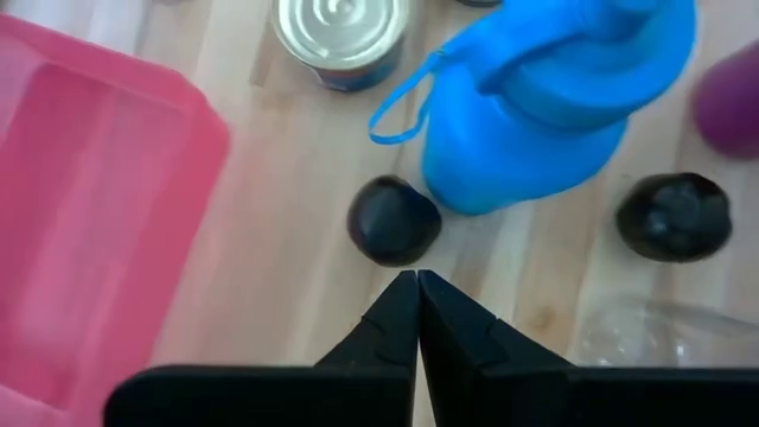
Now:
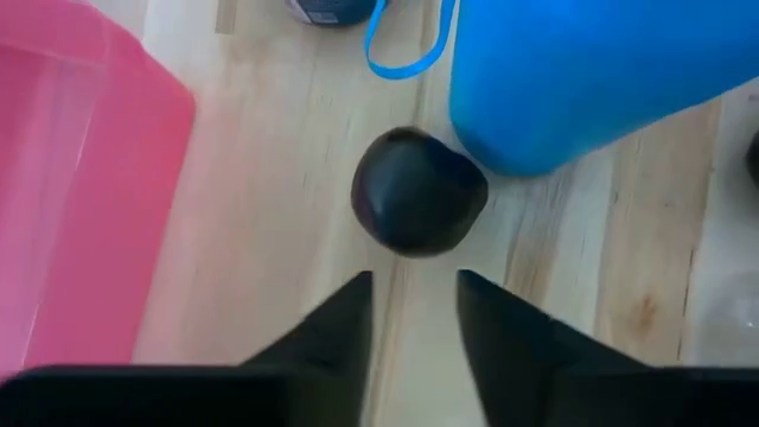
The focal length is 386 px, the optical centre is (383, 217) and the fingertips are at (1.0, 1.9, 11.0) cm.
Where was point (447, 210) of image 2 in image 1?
[412, 236]
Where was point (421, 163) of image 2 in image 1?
[399, 202]
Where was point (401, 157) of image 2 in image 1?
[386, 197]
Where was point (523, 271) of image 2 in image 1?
[464, 281]
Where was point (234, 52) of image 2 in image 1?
[264, 102]
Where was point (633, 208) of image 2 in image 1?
[542, 244]
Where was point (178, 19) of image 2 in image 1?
[222, 70]
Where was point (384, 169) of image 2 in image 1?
[374, 203]
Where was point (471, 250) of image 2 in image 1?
[428, 264]
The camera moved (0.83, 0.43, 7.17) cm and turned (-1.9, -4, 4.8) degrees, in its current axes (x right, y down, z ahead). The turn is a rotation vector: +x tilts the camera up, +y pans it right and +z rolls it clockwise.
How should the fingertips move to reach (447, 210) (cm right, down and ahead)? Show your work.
Match in image 1: (412, 236)
Lens distortion: small
With the camera's turn undone = (412, 236) rotated by (1.9, 4, -4.8) degrees = (440, 220)
Disparity in y = 220 - 210 = 10 px
Pixels from centre = 220 - 217 = 3 px
Depth = (focal length * move down - pixels from centre * move ahead) / disparity = (386 * 0.43 - 3 * 7.17) / 10 = (165.98 - 21.51) / 10 = 144.47 / 10 = 14.4 cm
Right of the camera = (x - centre x) * depth / focal length = (447 - 383) * 14.4 / 386 = 2.4 cm
Down from the camera = (y - centre y) * depth / focal length = (210 - 217) * 14.4 / 386 = -0.3 cm
From the fingertips = (right, down, depth) - fingertips = (2.4, -0.3, 14.4) - (1.0, 1.9, 11.0) = (1.4, -2.2, 3.4) cm
Is that point where the fingertips would close? no
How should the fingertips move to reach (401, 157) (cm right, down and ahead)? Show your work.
Match in image 1: (386, 197)
Lens distortion: small
With the camera's turn undone = (386, 197) rotated by (1.9, 4, -4.8) degrees = (411, 183)
Disparity in y = 183 - 157 = 26 px
Pixels from centre = 183 - 217 = -34 px
Depth = (focal length * move down - pixels from centre * move ahead) / disparity = (386 * 0.43 - (-34) * 7.17) / 26 = (165.98 - (-243.78)) / 26 = 409.76 / 26 = 15.8 cm
Right of the camera = (x - centre x) * depth / focal length = (401 - 383) * 15.8 / 386 = 0.7 cm
Down from the camera = (y - centre y) * depth / focal length = (157 - 217) * 15.8 / 386 = -2.5 cm
From the fingertips = (right, down, depth) - fingertips = (0.7, -2.5, 15.8) - (1.0, 1.9, 11.0) = (-0.3, -4.4, 4.8) cm
Is that point where the fingertips would close? no
